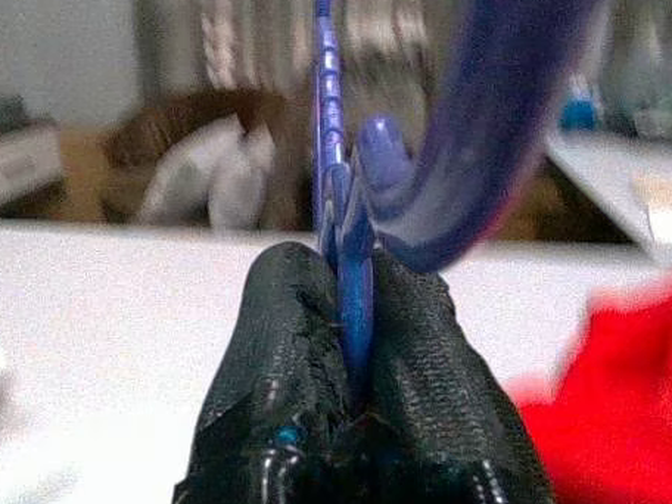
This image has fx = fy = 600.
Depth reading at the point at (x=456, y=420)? I'd say 6.1 cm.
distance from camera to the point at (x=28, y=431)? 43.6 cm from the camera.
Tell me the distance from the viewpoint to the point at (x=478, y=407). I'd estimate 6.2 cm.
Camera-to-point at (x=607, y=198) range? 93.7 cm or so.
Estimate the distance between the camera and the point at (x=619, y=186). The point at (x=619, y=186) sits about 98.9 cm away.
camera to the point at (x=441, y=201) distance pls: The point at (x=441, y=201) sits about 5.9 cm away.
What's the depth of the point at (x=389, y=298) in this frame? About 7.6 cm from the camera.
